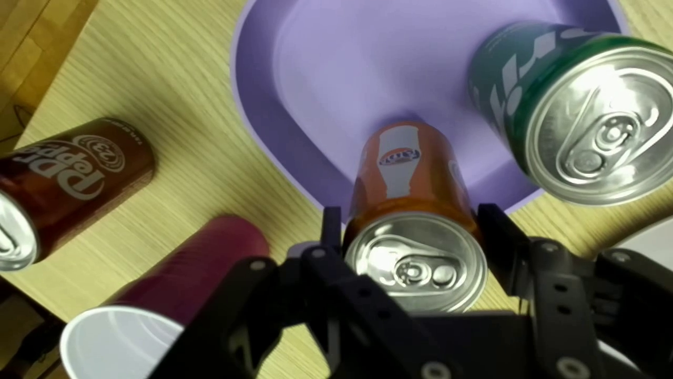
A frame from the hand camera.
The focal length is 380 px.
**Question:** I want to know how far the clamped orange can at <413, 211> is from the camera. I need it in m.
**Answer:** The camera is 0.136 meters from the clamped orange can at <413, 211>.

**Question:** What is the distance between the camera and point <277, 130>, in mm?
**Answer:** I'd say 240 millimeters.

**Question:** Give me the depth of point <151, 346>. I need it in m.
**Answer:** Approximately 0.245 meters.

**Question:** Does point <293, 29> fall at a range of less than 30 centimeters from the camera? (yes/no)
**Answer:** Yes.

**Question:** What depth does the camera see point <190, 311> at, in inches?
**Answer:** Maybe 7.5 inches.

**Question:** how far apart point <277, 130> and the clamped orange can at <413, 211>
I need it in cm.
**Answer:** Straight line: 13.0 centimeters.

